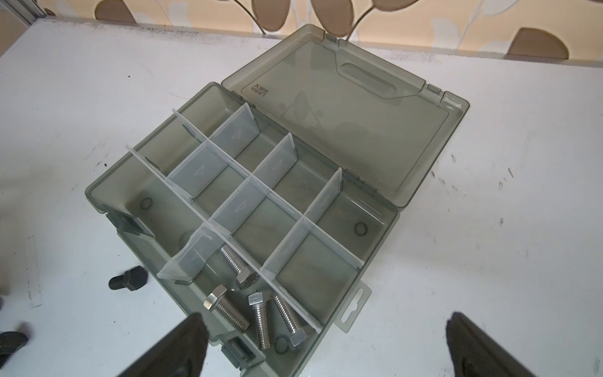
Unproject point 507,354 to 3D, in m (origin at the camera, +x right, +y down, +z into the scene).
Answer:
(0.061, 0.046, 0.066)

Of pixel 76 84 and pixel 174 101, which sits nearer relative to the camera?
pixel 174 101

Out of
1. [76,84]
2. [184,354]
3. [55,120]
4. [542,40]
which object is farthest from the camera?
[76,84]

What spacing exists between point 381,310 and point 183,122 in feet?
1.074

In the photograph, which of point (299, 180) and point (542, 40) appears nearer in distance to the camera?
point (299, 180)

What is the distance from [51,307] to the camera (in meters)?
0.307

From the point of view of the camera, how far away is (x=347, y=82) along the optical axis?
37.5cm

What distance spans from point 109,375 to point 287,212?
23.2 centimetres

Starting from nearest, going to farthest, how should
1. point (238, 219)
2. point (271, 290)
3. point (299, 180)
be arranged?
point (271, 290) → point (238, 219) → point (299, 180)

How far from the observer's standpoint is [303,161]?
0.326m

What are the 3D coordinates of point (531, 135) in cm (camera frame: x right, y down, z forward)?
(31.6, -6.8, 30.1)

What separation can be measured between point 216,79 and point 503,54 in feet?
1.611

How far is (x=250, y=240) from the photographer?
298 mm

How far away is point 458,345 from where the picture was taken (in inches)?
3.15

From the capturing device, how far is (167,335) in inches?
3.22

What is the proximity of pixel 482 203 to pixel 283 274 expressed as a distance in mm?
252

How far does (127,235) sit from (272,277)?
0.161 meters

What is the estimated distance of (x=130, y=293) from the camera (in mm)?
299

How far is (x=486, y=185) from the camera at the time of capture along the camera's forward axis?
284 millimetres

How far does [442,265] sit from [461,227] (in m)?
0.051

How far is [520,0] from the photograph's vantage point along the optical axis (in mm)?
319

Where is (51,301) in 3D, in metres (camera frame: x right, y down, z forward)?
(-0.280, 0.120, 0.310)

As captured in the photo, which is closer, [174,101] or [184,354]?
[184,354]
